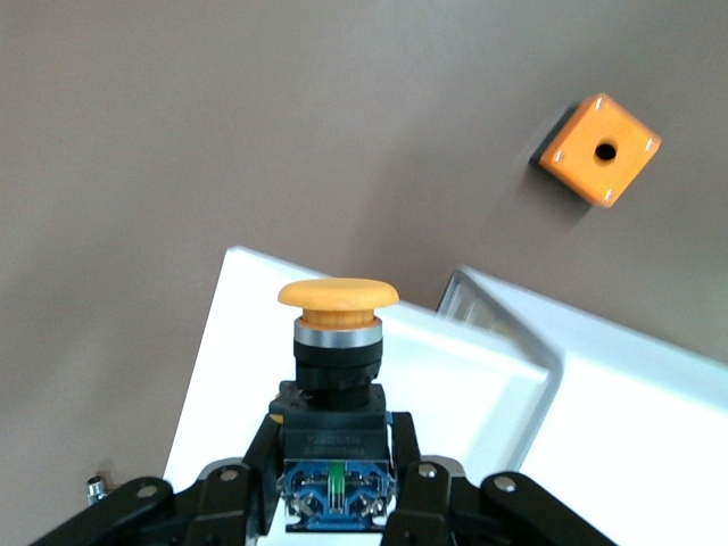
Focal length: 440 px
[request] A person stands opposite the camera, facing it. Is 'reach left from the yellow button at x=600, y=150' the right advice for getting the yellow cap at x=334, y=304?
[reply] no
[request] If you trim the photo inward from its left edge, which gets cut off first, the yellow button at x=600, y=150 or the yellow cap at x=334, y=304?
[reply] the yellow cap
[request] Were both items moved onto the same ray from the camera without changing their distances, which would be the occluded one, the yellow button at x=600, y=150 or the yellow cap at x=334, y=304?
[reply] the yellow button
